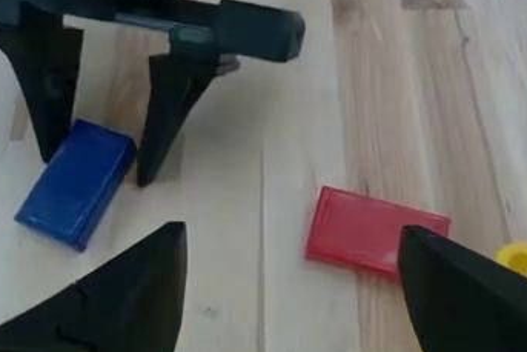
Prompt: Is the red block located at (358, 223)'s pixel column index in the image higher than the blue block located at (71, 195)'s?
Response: Yes

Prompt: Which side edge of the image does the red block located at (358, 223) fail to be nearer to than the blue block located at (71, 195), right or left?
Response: Left

